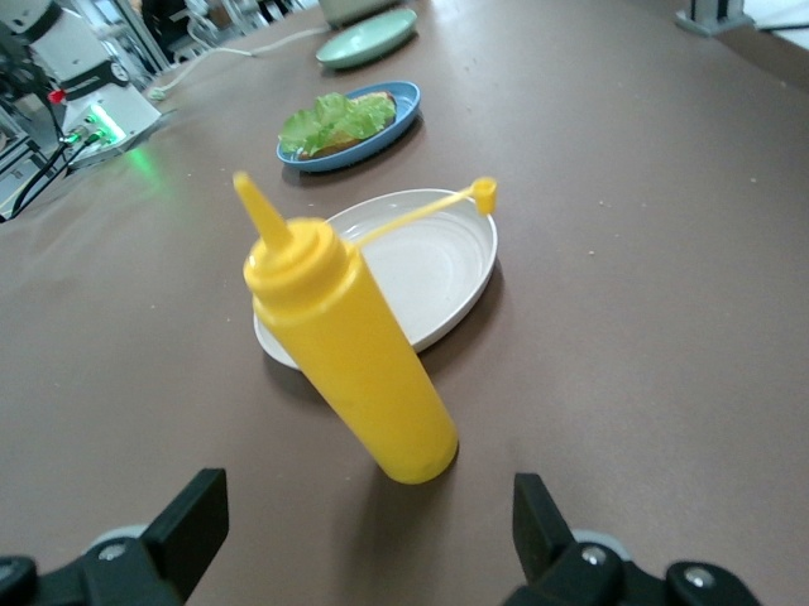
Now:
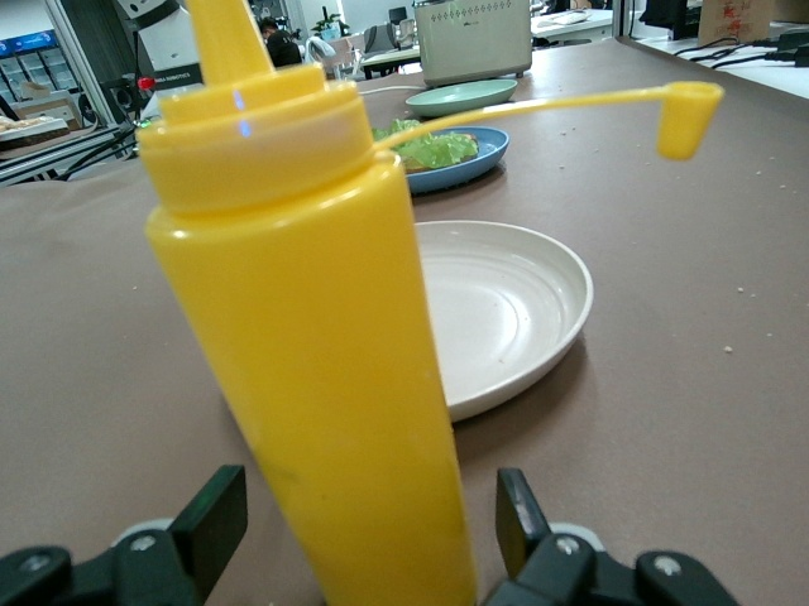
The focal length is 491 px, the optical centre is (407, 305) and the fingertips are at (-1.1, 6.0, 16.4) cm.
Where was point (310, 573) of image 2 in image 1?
[367, 453]
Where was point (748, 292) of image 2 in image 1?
[606, 204]
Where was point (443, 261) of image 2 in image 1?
[392, 227]
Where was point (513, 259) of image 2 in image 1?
[442, 215]
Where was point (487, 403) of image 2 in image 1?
[443, 331]
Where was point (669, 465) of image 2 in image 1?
[558, 341]
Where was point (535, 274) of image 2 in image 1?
[459, 224]
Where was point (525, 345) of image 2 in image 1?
[461, 282]
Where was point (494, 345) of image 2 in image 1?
[441, 287]
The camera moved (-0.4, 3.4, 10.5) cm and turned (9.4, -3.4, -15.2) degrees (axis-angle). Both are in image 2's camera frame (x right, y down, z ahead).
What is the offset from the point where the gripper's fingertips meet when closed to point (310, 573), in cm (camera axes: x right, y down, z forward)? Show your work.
In image 1: (367, 453)
Lens distortion: too large to triangulate
Depth by eye ≈ 16.8 cm
Right of the camera ≈ -3.4 cm
Down from the camera ≈ 9.3 cm
From the fingertips = (right, down, depth) − fingertips = (-3.4, 9.3, 16.8) − (-1.1, 6.0, 16.4) = (-2.3, 3.3, 0.4) cm
Would closing now pinch that exact spot? no
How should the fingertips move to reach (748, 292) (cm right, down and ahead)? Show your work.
In image 1: (606, 204)
Lens distortion: small
With the camera's turn undone = (606, 204) rotated by (-9.4, 3.4, 15.2) degrees = (647, 343)
Disparity in x = 647 − 748 = -101 px
Pixels from centre = 647 − 407 = 240 px
Depth = (focal length × move right − pixels from centre × move ahead) / disparity = (491 × (-0.4) − 240 × 10.5) / (-101) = (-196.4 − 2520) / (-101) = -2716.4 / (-101) = 26.9 cm
Right of the camera ≈ 18.9 cm
Down from the camera ≈ -0.7 cm
From the fingertips = (right, down, depth) − fingertips = (18.9, -0.7, 26.9) − (-1.1, 6.0, 16.4) = (20.0, -6.7, 10.5) cm
Would closing now pinch that exact spot? no
